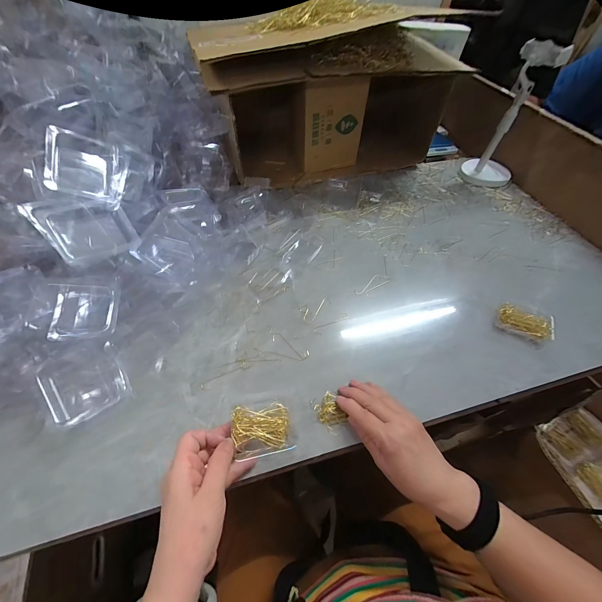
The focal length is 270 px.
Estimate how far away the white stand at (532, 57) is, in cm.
62.7
